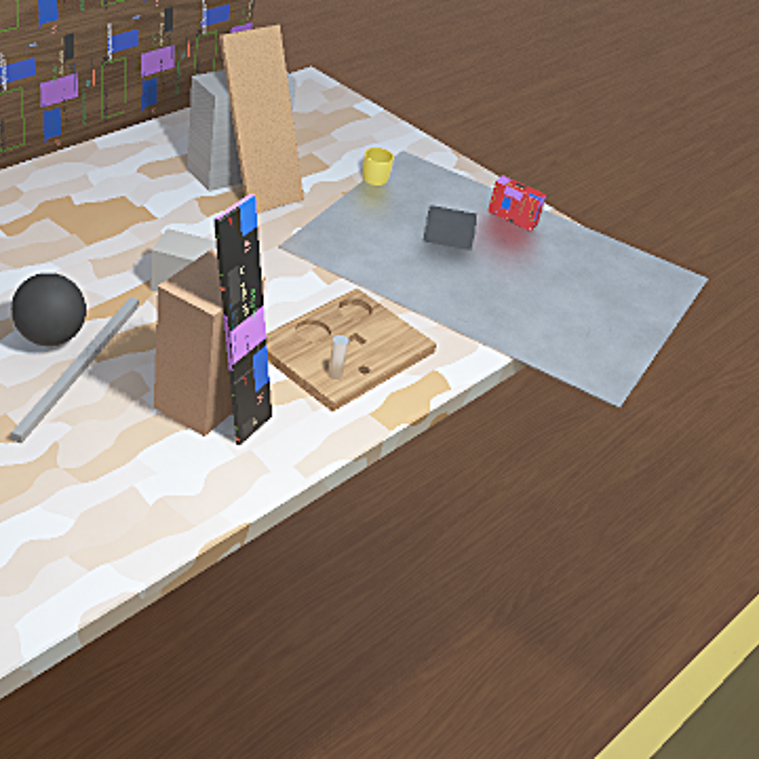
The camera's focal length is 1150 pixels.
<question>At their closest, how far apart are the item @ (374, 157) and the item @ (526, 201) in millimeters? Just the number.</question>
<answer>119</answer>
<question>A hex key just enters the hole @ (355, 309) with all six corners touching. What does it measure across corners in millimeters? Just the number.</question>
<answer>34</answer>
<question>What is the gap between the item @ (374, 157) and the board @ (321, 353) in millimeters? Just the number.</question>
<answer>212</answer>
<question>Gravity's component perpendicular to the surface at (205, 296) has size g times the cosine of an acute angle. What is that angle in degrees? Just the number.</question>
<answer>1</answer>
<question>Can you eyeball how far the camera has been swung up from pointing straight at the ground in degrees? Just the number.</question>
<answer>50</answer>
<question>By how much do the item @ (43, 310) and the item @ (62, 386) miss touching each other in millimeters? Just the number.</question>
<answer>14</answer>
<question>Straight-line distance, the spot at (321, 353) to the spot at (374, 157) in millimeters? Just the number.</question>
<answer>355</answer>
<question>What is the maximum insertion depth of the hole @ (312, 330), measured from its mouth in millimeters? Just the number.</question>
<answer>6</answer>
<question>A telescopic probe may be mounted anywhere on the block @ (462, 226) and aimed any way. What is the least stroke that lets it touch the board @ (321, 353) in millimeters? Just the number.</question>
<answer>132</answer>
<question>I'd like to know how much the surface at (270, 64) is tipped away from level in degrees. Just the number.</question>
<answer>65</answer>
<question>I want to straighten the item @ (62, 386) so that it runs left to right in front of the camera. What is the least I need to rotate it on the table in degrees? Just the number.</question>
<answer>72</answer>
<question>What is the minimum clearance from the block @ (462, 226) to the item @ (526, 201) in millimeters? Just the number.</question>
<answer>44</answer>
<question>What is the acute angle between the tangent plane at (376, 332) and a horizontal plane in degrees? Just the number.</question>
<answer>1</answer>
